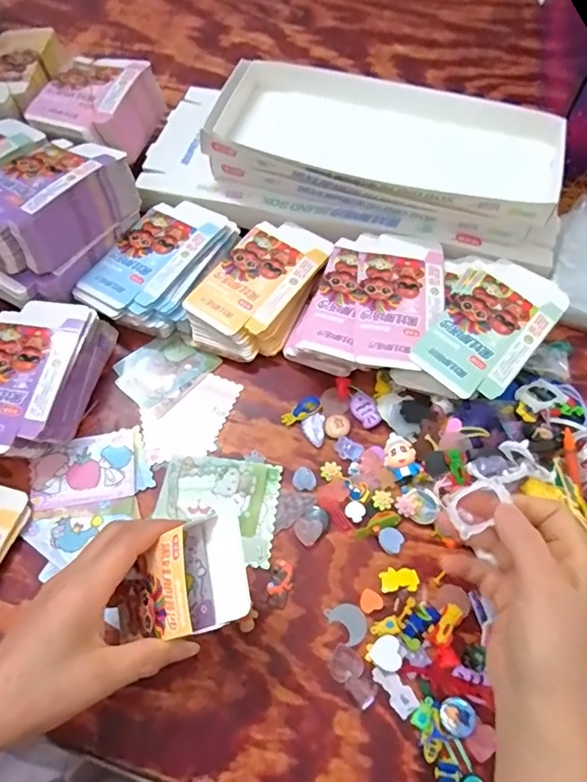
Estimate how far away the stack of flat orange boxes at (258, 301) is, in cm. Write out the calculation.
Edges: (290, 224), (222, 357)
Physical size ≈ 15.3 cm
Size in the image = √((290 - 222)² + (357 - 224)²) = 149 px
Focal length ≈ 510 px
Distance from the camera = focal length × physical size / size in the image = 510 × 15.3 / 149 = 52.4 cm
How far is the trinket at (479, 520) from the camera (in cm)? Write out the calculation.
Edges: (451, 524), (507, 490)
Physical size ≈ 4.5 cm
Size in the image = √((507 - 451)² + (524 - 490)²) = 66 px
Distance from the camera = focal length × physical size / size in the image = 510 × 4.5 / 66 = 34.8 cm
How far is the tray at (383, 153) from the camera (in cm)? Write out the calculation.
Edges: (207, 116), (560, 196)
Physical size ≈ 38.4 cm
Size in the image = √((560 - 207)² + (196 - 116)²) = 362 px
Distance from the camera = focal length × physical size / size in the image = 510 × 38.4 / 362 = 54.1 cm
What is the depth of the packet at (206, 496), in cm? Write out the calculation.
Edges: (156, 502), (275, 519)
Physical size ≈ 10.3 cm
Size in the image = √((275 - 156)² + (519 - 502)²) = 120 px
Distance from the camera = focal length × physical size / size in the image = 510 × 10.3 / 120 = 43.8 cm
